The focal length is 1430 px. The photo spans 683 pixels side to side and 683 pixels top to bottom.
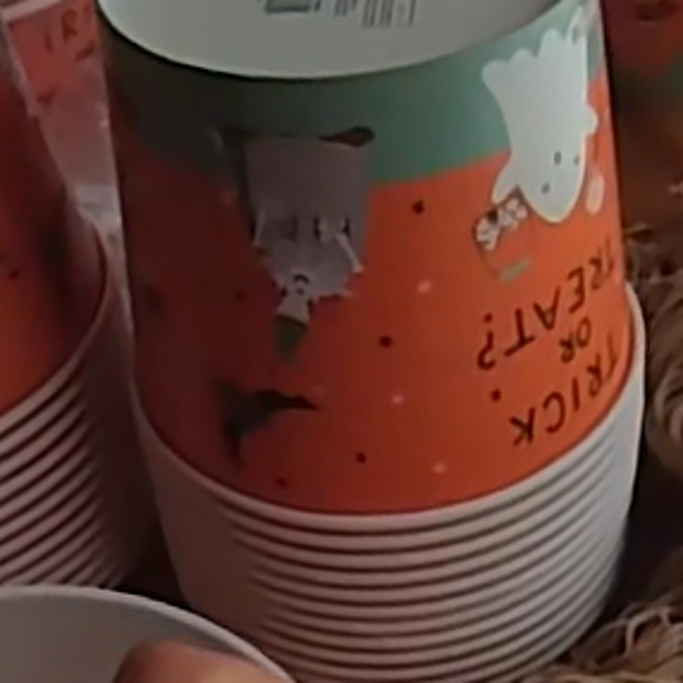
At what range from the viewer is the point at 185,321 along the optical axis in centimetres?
39.4

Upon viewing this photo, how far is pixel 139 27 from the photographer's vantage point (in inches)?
13.95

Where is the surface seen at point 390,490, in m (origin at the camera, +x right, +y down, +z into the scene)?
(0.014, 0.042, 0.399)

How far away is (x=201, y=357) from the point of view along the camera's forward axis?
39.5 cm

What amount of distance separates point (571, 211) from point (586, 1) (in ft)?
0.176

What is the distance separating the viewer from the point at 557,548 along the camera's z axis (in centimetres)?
45.2

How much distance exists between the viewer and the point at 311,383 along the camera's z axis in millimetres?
378

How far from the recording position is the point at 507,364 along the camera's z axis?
15.09 inches

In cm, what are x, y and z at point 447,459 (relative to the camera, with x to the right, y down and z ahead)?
(2.9, 3.3, 39.4)

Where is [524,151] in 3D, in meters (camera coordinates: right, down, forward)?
(0.045, -0.047, 0.354)

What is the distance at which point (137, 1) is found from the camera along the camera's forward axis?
0.370 meters

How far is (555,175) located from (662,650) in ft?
0.492

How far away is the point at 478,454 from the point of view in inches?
15.56

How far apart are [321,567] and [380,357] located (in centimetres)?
8.0

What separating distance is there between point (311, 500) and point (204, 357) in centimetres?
5.1

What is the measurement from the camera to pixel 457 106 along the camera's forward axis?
0.338 m

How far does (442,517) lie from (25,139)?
165 millimetres

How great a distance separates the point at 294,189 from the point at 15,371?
0.429 feet
